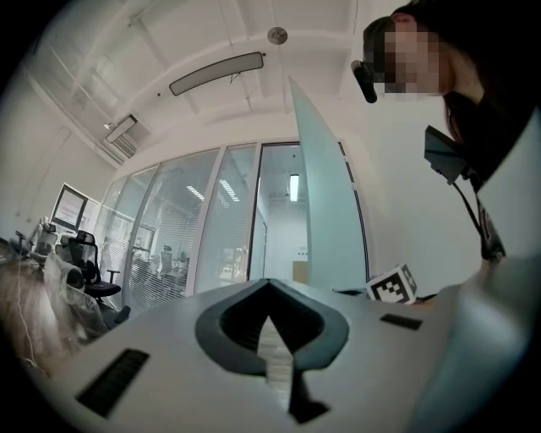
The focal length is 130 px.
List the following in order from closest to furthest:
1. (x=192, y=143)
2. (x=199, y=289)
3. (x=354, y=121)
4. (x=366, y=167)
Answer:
(x=199, y=289) < (x=366, y=167) < (x=354, y=121) < (x=192, y=143)

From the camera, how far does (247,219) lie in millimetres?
1047

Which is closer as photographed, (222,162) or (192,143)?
(222,162)

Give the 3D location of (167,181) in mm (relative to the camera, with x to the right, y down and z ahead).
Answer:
(-1358, -468, 1419)

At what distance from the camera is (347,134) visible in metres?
1.24

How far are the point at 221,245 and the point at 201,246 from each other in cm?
19.9

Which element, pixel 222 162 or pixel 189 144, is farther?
pixel 189 144

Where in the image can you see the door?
(325,211)

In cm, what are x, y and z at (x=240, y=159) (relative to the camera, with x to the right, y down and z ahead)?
(-31.2, -62.5, 131.4)

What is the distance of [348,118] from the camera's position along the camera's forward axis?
1355 mm

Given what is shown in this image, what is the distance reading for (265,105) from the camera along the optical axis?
67.36 inches

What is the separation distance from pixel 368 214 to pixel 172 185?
212.6 cm

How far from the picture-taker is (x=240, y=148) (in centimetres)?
138.7

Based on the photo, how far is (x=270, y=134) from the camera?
138.4 centimetres

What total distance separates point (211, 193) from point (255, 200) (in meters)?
0.47

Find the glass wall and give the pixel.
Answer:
[194, 228]

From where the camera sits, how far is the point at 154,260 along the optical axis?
41.26 inches

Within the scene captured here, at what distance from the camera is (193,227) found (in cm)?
109.8

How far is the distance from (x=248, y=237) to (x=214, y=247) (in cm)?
31.0
